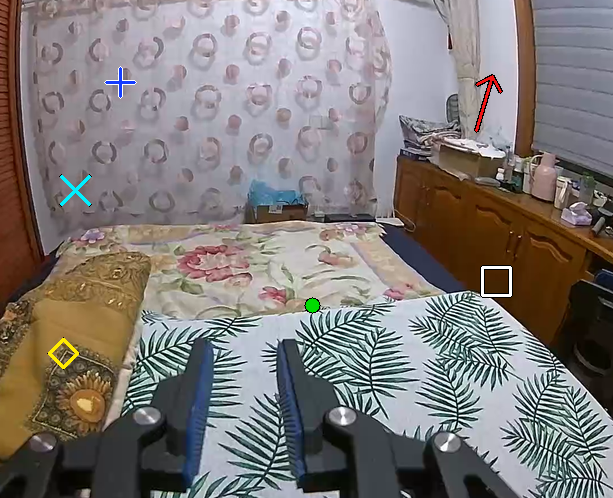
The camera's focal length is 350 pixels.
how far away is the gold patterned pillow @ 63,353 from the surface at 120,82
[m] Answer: 1.98
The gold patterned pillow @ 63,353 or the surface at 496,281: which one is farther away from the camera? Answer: surface at 496,281
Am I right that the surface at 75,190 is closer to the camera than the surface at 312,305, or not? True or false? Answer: false
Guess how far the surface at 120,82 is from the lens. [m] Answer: 1.67
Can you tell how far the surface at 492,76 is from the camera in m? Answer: 1.83
